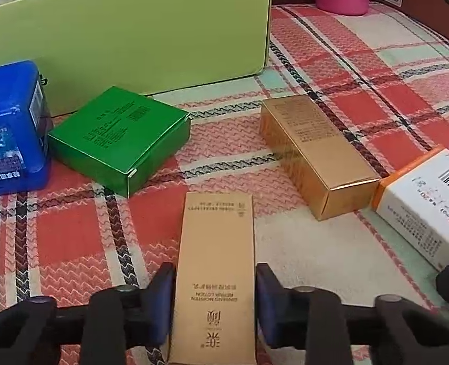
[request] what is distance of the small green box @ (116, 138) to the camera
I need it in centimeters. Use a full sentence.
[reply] Seen from the camera, the small green box @ (116, 138) lies at a depth of 20.6 cm.
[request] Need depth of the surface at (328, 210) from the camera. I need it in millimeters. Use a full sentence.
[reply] From where the picture was taken, the surface at (328, 210) is about 192 mm away.
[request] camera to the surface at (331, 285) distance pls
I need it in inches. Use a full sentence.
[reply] Seen from the camera, the surface at (331, 285) lies at a depth of 6.6 in.
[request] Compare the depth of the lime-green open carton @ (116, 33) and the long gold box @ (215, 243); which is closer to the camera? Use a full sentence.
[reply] Out of the lime-green open carton @ (116, 33) and the long gold box @ (215, 243), closest to the camera is the long gold box.
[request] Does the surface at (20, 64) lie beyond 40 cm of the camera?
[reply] no
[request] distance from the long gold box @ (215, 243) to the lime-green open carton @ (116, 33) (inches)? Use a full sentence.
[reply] Measured in 3D, the distance from the long gold box @ (215, 243) to the lime-green open carton @ (116, 33) is 6.0 in.
